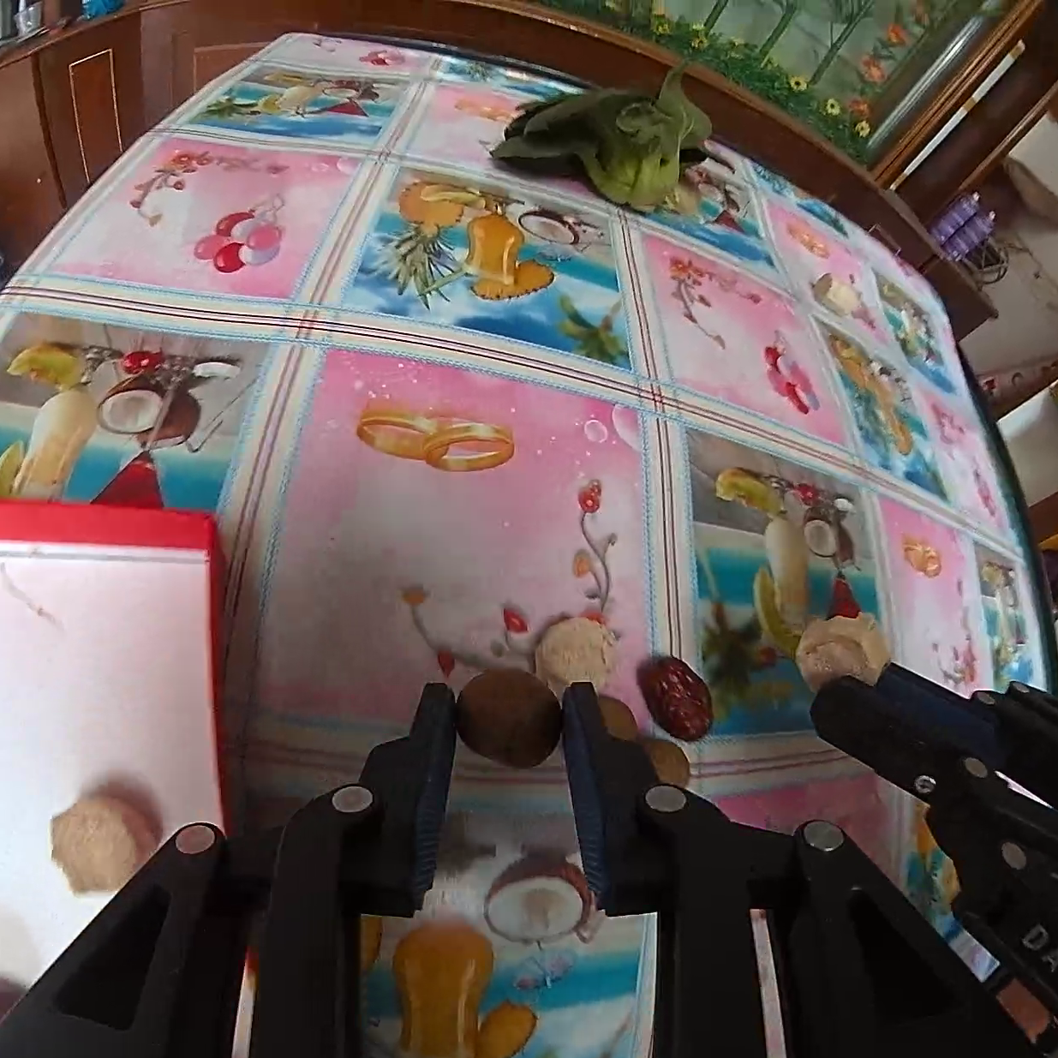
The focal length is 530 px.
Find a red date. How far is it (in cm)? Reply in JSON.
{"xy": [675, 696], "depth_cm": 15.5}
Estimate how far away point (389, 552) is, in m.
0.157
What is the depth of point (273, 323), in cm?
17.0
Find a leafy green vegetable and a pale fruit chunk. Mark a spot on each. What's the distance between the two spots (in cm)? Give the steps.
Leafy green vegetable: at (609, 145), depth ≈ 23.1 cm
Pale fruit chunk: at (576, 655), depth ≈ 14.9 cm
Gap in the image plane ≈ 27.1 cm
Depth gap = 23.1 - 14.9 = 8.2 cm
Distance = √(gap in the image plane² + depth gap²) = √(27.1² + 8.2²) = 28.3 cm
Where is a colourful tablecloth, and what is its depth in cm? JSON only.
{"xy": [498, 411], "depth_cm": 18.5}
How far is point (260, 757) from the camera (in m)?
0.126
